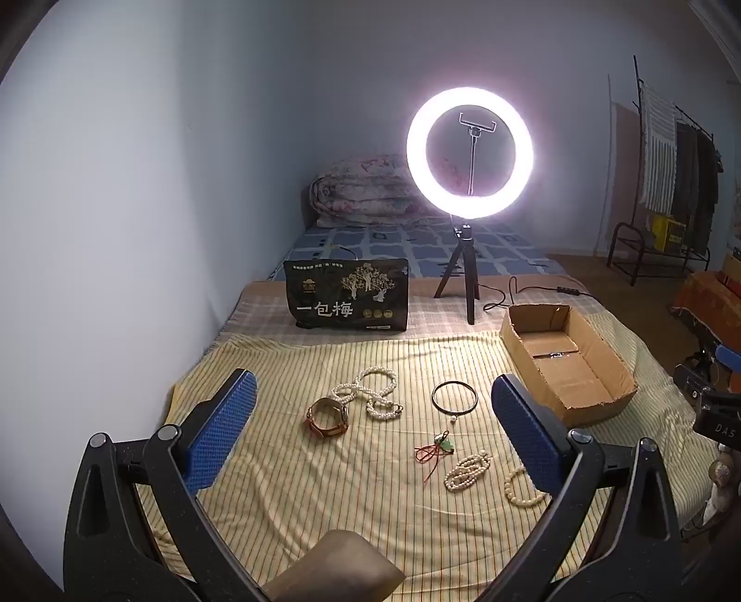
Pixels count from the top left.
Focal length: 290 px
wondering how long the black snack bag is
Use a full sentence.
The estimate for the length of the black snack bag is 24 cm.
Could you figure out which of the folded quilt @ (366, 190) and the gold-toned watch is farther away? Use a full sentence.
In this photo, of the folded quilt and the gold-toned watch, the more distant one is the folded quilt.
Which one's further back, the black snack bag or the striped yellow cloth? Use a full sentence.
Of the black snack bag and the striped yellow cloth, the more distant from the viewpoint is the black snack bag.
